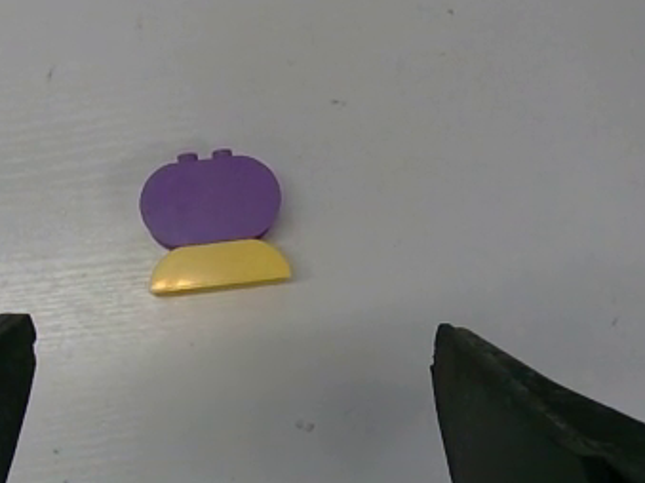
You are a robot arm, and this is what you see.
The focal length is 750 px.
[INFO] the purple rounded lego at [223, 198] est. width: 3.6 centimetres.
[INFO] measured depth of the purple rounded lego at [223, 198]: 33.6 centimetres.
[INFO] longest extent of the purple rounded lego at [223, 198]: 6.1 centimetres.
